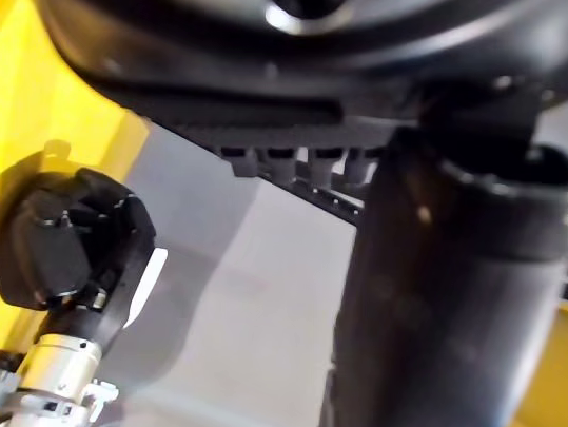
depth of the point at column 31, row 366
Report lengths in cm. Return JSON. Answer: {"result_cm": 22.5}
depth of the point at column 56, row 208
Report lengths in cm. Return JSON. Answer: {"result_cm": 26.0}
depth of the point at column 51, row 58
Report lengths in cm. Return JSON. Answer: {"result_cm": 24.9}
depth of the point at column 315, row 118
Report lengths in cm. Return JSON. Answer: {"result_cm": 5.7}
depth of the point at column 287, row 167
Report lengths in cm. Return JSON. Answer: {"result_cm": 9.3}
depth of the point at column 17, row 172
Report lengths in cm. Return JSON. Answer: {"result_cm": 27.3}
